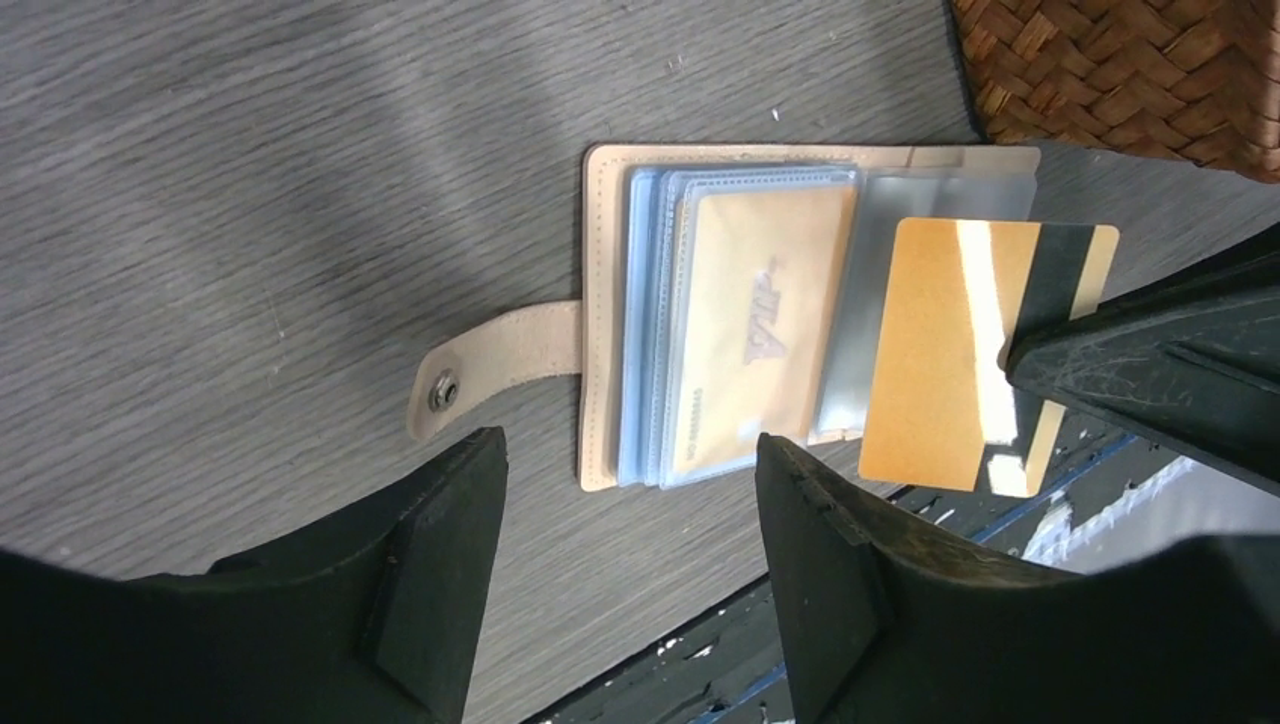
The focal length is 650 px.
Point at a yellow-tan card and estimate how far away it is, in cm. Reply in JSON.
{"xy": [993, 279], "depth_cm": 17.5}
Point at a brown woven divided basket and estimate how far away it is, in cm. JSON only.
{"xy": [1135, 76], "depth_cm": 15.2}
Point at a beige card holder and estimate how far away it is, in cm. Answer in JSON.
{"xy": [557, 338], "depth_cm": 17.8}
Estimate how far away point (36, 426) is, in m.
0.138
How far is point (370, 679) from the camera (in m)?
0.075
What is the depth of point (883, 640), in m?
0.072
